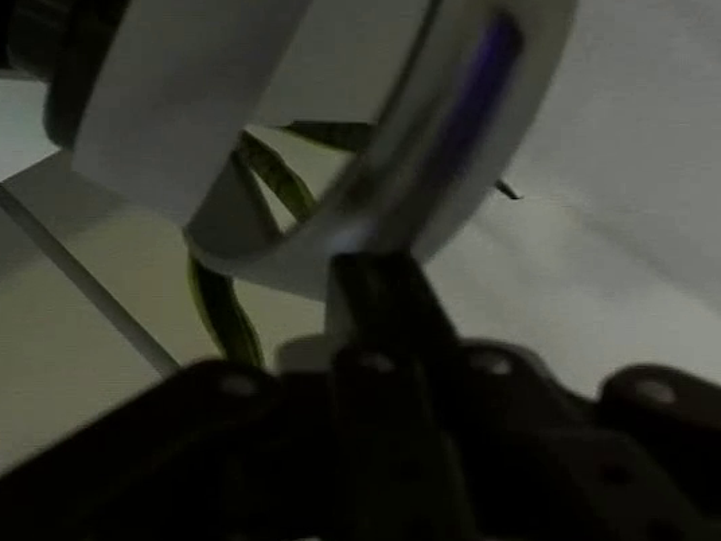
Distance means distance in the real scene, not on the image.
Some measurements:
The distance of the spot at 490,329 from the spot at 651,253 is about 23.8 cm.
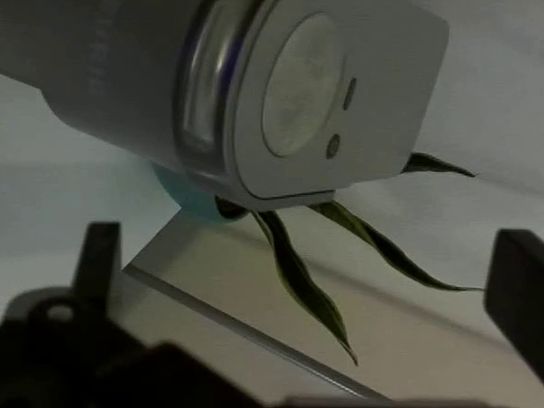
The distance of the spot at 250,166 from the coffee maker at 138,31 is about 8.0 cm.
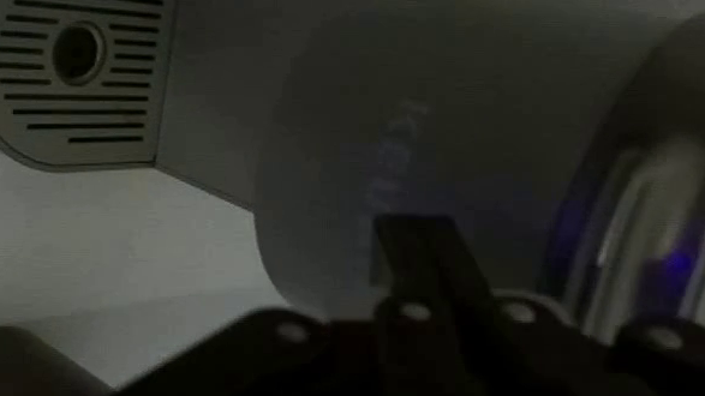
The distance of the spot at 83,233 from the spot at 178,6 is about 12.6 cm.
